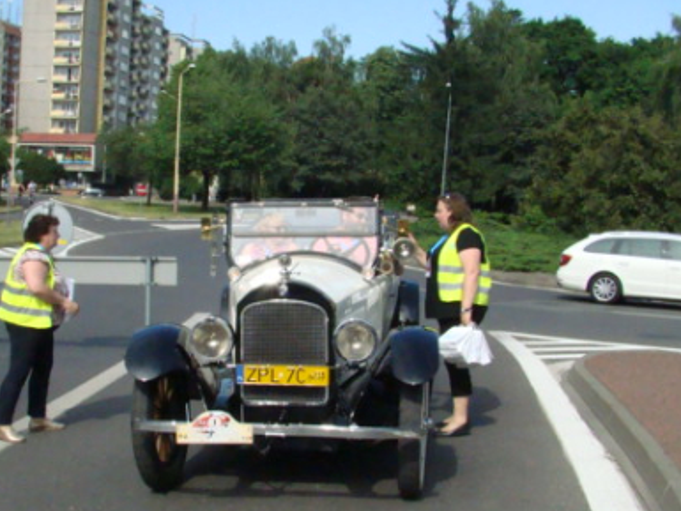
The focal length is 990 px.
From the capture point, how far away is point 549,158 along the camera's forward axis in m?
47.2

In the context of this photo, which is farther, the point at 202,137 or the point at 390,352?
the point at 202,137

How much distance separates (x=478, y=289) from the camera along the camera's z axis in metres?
7.87

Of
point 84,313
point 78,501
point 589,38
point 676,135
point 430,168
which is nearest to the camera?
point 78,501

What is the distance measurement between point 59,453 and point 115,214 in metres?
58.6

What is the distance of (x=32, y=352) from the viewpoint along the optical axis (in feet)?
23.2

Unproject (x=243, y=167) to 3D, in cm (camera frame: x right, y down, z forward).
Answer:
(-679, -617, 6889)

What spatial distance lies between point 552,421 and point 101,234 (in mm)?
35693

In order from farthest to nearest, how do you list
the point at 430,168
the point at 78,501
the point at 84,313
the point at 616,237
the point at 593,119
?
the point at 430,168 > the point at 593,119 > the point at 616,237 > the point at 84,313 > the point at 78,501

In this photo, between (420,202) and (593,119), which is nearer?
(593,119)

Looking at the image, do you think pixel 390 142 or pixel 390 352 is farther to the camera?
pixel 390 142

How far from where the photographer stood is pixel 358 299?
662 centimetres

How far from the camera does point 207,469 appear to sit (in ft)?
21.6

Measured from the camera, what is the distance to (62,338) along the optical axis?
1279cm

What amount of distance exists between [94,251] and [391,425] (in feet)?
88.9

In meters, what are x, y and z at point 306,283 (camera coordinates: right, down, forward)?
(-0.21, 0.17, 6.08)

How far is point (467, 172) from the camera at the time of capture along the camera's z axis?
59734 millimetres

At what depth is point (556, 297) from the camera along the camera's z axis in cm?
2295

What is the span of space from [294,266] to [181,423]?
175cm

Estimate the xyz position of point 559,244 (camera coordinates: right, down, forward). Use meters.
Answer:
(6.84, -0.32, 31.62)

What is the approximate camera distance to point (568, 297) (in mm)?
23119

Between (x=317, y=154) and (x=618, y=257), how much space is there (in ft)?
180

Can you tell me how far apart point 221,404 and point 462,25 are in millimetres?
59306
